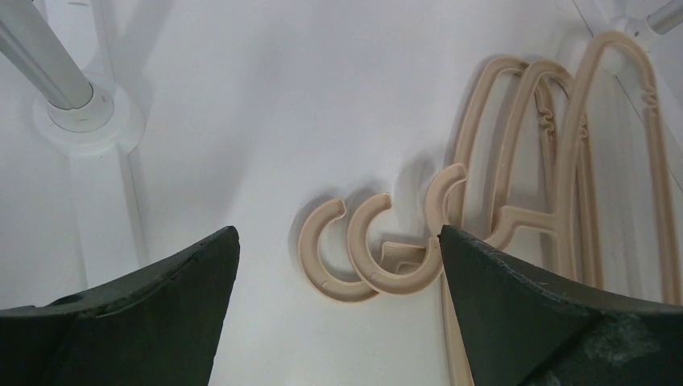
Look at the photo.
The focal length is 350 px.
Find the depth of the surface at (x=506, y=58). Roughly is fine.
Around 14 in
Along the viewing direction, how far away is the surface at (x=454, y=55)? Roughly is fine.
Around 13 in
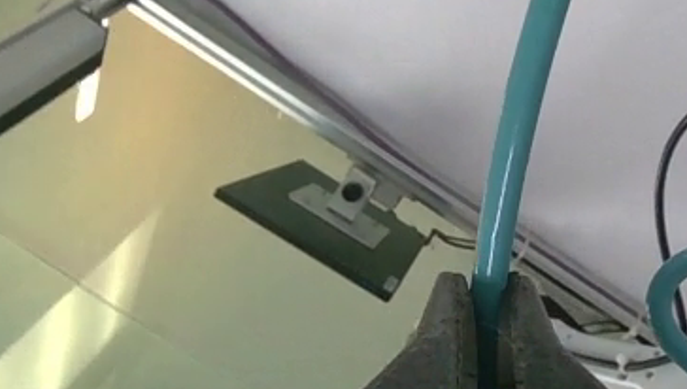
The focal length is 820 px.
Find the depth of the surface at (x=219, y=142). Roughly is fine.
Around 57 in
Along the viewing direction, how far away is the surface at (x=597, y=53)? Roughly is fine.
Around 29 in
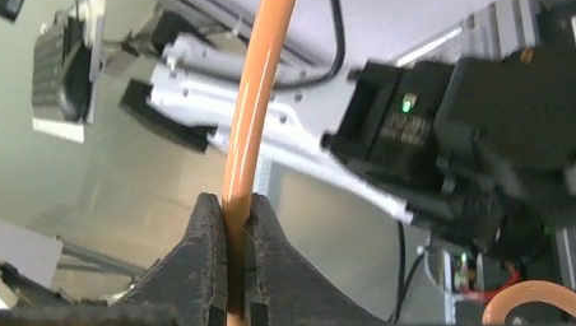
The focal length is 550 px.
Find the depth of the surface at (x=122, y=55). Roughly is fine.
Around 32 in
Along the viewing direction, how far away is the surface at (x=474, y=143)? Roughly is fine.
Around 10 in
